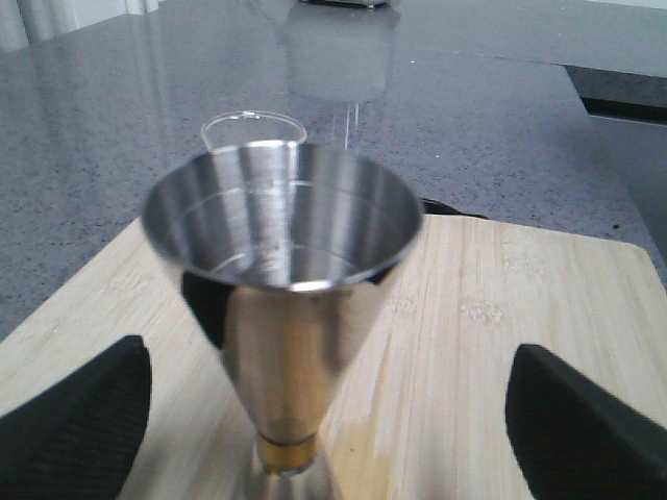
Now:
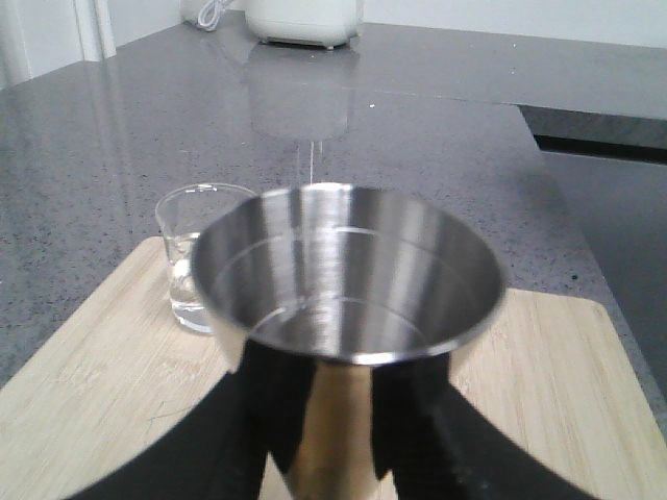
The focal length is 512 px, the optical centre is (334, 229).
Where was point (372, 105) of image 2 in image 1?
[412, 61]
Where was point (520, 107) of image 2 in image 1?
[566, 67]
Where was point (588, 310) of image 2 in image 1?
[629, 253]
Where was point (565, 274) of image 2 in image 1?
[606, 224]
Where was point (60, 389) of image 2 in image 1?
[112, 293]
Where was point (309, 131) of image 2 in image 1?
[347, 84]
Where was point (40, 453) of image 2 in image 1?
[93, 345]
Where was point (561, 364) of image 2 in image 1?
[599, 298]
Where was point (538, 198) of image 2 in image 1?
[581, 152]
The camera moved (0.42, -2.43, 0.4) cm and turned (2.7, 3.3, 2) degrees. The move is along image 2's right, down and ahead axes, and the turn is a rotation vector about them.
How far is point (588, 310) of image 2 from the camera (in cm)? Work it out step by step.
In image 1: (629, 253)
Lens distortion: small
Corrected for the turn = (629, 253) rotated by (-2.7, -3.3, -2) degrees = (593, 267)
Parallax in y = 267 − 310 = -43 px
Pixels from centre = 267 − 229 = 38 px
Depth = (focal length × move down − pixels from centre × move ahead) / parallax = (512 × (-2.43) − 38 × 0.4) / (-43) = (-1244.16 − 15.2) / (-43) = -1259.36 / (-43) = 29.3 cm
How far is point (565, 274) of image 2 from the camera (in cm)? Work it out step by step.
In image 1: (606, 224)
Lens distortion: small
Corrected for the turn = (606, 224) rotated by (-2.7, -3.3, -2) degrees = (569, 239)
Parallax in y = 239 − 274 = -35 px
Pixels from centre = 239 − 229 = 10 px
Depth = (focal length × move down − pixels from centre × move ahead) / parallax = (512 × (-2.43) − 10 × 0.4) / (-35) = (-1244.16 − 4) / (-35) = -1248.16 / (-35) = 35.7 cm
